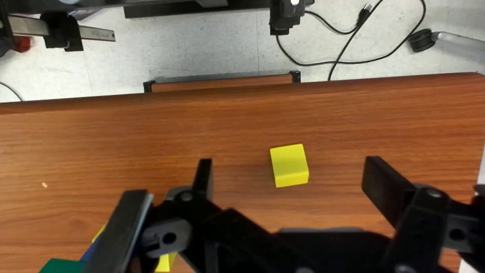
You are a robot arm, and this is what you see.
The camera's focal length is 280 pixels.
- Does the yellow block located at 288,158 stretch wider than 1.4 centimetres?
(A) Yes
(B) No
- (A) Yes
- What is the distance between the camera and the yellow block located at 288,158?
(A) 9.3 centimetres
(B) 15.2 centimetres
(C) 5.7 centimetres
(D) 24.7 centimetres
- (D) 24.7 centimetres
